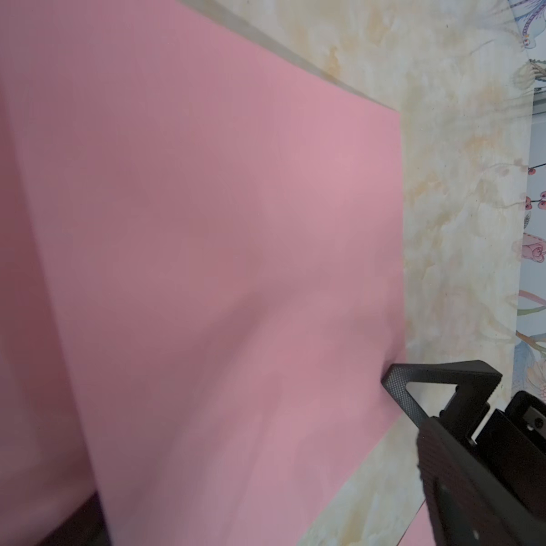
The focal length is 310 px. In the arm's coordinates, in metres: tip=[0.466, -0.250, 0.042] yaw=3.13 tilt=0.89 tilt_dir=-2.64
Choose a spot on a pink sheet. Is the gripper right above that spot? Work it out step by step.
Pink sheet: pixel (213, 175)
Where the gripper would land: (245, 404)
Gap right in the picture: about -0.013 m
Gap up in the picture: about 0.078 m
Picture right, in the arm's axes = (cos(yaw), sin(yaw)) = (cos(3.13), sin(3.13)) = (-1.000, 0.012)
Picture up, in the arm's axes = (-sin(yaw), cos(yaw)) = (-0.012, -1.000)
Move = gap right * picture right + gap up * picture up = -0.013 * (-1.000, 0.012) + 0.078 * (-0.012, -1.000) = (0.012, -0.078) m
Goal = tip + move = (0.466, -0.250) + (0.012, -0.078) = (0.478, -0.328) m
Length of the move = sqrt(0.012^2 + (-0.078)^2) = 0.079 m
Lined up (within 0.02 m)? 0.079 >= 0.02, so no
